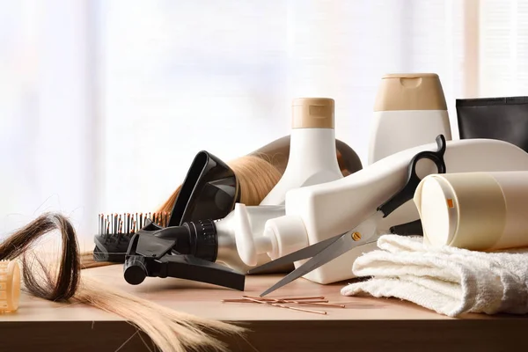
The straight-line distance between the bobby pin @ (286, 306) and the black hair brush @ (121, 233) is 10 inches.
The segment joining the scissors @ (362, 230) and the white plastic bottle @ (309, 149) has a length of 5 inches.
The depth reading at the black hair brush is 35 inches.
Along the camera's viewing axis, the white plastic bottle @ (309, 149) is 33 inches out.
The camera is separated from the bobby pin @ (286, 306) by 27 inches.
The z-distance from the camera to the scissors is 30 inches.
